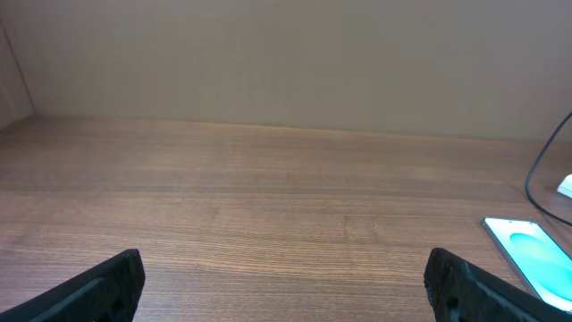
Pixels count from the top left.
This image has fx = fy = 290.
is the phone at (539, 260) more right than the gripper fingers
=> Yes.
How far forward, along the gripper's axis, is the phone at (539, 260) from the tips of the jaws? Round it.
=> 17 centimeters.
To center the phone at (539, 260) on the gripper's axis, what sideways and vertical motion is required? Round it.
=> Right 29 centimeters; down 17 centimeters.
